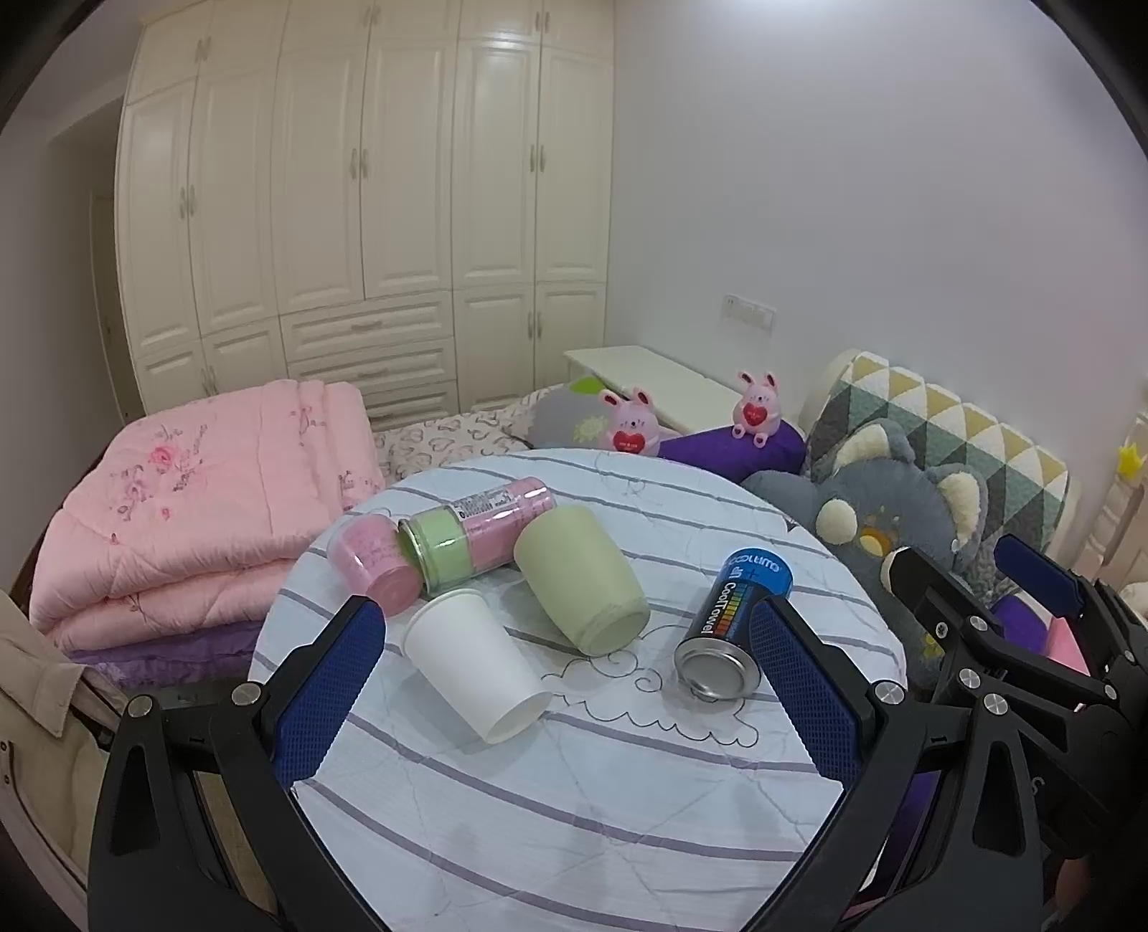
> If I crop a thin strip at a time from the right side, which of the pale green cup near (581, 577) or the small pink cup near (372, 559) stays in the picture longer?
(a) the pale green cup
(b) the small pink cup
(b)
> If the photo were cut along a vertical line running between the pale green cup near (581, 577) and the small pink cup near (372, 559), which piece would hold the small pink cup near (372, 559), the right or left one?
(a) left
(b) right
(a)
